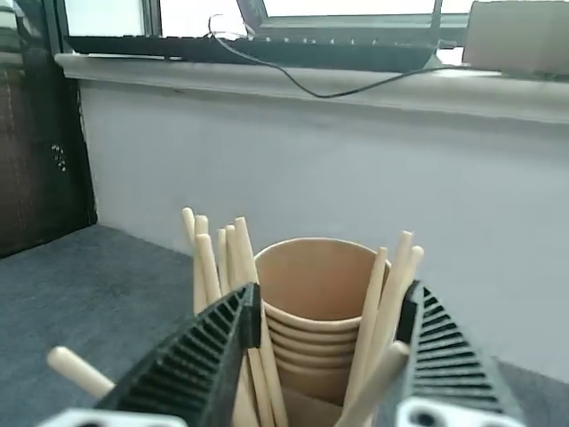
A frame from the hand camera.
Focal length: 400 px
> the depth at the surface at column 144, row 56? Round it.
about 0.56 m
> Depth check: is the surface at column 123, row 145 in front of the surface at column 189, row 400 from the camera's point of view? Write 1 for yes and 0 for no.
0
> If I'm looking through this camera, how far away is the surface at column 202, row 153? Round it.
about 0.60 m
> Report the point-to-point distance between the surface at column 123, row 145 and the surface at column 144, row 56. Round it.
about 0.17 m
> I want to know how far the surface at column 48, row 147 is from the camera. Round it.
about 0.64 m
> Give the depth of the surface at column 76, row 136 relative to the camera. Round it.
about 0.68 m
